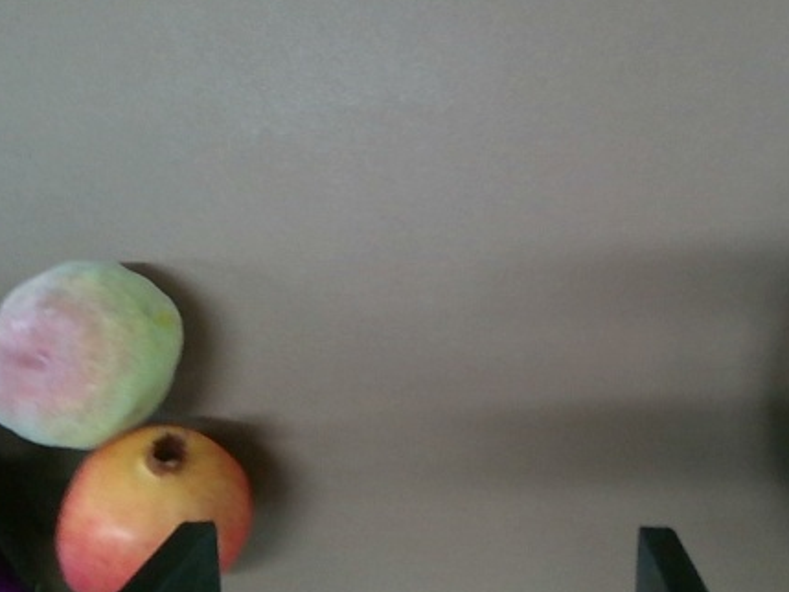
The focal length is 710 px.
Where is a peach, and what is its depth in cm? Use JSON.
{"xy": [78, 353], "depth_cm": 27.9}
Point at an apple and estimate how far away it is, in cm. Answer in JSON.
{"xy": [146, 512], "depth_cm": 27.9}
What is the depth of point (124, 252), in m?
0.336
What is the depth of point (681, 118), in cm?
29.5
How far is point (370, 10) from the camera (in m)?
0.304
